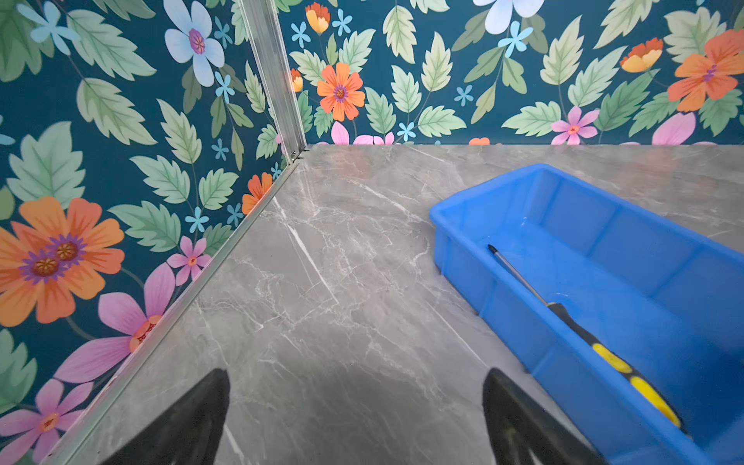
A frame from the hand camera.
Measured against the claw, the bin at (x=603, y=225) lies right.
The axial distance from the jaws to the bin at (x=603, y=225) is 13cm.
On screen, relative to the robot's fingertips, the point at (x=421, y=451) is lower.
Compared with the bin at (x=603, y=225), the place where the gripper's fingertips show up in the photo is lower.
